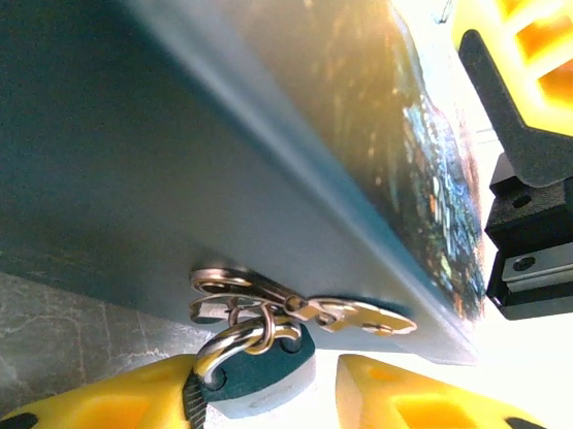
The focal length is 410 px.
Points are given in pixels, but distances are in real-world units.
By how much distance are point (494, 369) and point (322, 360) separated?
487mm

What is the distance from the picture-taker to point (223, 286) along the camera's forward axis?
0.235ft

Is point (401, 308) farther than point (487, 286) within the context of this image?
No

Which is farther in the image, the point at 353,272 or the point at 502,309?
the point at 502,309

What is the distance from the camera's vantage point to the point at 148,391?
70mm

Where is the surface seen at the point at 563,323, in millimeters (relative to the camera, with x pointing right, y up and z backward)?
(371, -147, -559)

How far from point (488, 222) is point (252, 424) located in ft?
0.341

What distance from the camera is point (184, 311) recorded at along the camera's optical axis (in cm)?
9.7

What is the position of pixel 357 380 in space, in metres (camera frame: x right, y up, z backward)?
(0.014, -0.032, -0.077)

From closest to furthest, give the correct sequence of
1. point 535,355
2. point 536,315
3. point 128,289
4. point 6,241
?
1. point 6,241
2. point 128,289
3. point 536,315
4. point 535,355

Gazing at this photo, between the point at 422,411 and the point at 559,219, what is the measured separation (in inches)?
2.90

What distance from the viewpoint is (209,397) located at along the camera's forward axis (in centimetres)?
8.0

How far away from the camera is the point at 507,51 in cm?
8.9

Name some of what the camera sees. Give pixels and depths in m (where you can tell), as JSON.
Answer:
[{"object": "ring", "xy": [268, 331]}, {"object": "table", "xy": [32, 326], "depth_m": 0.078}, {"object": "keys", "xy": [362, 317], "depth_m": 0.078}, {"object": "box", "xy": [146, 130]}, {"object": "padlock", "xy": [259, 383], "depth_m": 0.080}]

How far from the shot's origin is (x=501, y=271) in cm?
12.3

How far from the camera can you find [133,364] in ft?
0.323

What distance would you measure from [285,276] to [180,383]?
0.094 ft

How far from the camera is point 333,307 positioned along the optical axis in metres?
0.076
